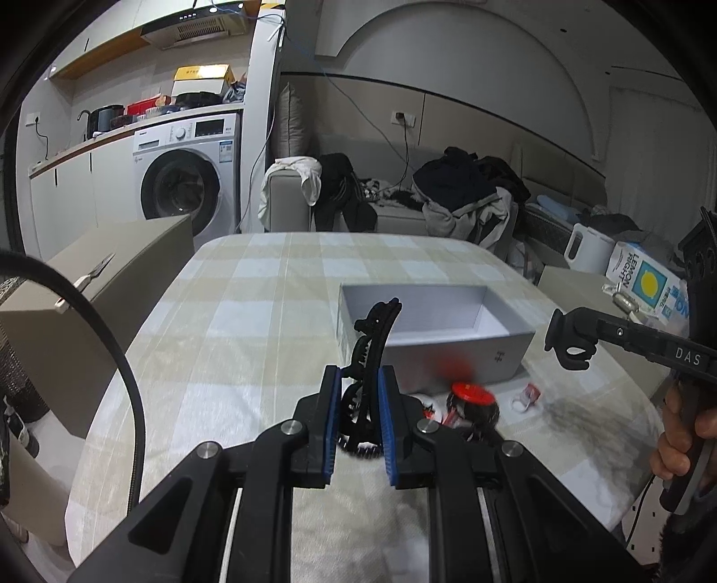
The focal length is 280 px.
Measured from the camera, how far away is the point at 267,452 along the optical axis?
0.066 m

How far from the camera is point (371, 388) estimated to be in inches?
4.71

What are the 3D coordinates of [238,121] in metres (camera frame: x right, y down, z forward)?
(-0.582, -0.894, 1.021)

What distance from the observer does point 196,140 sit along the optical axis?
3.213 feet

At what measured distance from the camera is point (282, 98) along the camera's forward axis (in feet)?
3.517

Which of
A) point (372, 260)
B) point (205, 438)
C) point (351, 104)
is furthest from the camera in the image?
point (351, 104)

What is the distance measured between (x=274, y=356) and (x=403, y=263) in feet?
1.076

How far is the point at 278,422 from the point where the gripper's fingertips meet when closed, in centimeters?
11.3

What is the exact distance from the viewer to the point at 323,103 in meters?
1.470

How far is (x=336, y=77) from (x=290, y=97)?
600 millimetres

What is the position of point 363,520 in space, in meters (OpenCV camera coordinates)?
(0.003, 0.140, 0.140)

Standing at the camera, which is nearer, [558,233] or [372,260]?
[372,260]

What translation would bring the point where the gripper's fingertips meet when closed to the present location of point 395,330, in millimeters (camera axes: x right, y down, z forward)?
(44, -6, 186)

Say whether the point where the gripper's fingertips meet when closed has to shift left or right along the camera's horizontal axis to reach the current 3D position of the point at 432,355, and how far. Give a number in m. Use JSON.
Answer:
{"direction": "right", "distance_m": 0.060}

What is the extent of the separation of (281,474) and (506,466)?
0.060 meters

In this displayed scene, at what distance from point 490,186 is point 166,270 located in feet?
4.831

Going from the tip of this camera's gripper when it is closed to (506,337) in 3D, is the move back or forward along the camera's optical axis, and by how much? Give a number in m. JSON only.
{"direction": "forward", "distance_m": 0.094}

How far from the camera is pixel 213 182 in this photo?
107.8 centimetres

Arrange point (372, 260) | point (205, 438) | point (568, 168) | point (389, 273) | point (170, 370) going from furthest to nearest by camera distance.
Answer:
point (568, 168)
point (372, 260)
point (389, 273)
point (170, 370)
point (205, 438)

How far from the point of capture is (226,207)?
121.5 cm

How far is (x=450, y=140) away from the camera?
5.725 feet

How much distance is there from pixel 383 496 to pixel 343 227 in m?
1.147

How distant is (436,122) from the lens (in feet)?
5.443

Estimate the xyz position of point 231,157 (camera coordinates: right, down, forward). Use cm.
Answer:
(-61.4, -71.8, 108.7)

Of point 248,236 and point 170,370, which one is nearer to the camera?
point 170,370

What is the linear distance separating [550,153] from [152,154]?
3.011 metres

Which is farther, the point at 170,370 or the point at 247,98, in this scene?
the point at 247,98
